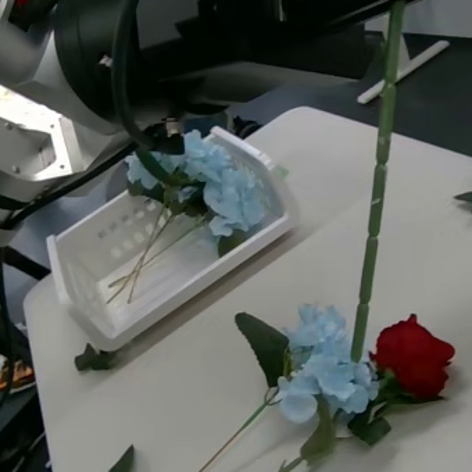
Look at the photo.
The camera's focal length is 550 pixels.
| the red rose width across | 0.052m |
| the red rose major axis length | 0.079m |
